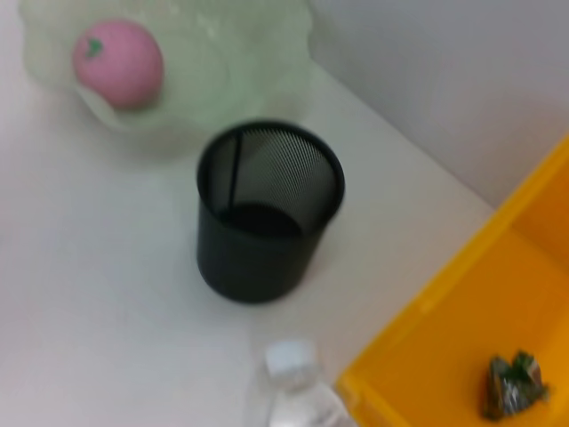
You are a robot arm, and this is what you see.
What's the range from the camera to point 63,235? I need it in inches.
approximately 14 in
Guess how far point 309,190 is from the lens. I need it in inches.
approximately 13 in
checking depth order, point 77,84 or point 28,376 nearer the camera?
point 28,376
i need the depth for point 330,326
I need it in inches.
approximately 14 in
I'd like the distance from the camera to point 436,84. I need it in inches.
approximately 16 in
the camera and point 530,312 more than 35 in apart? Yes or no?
no
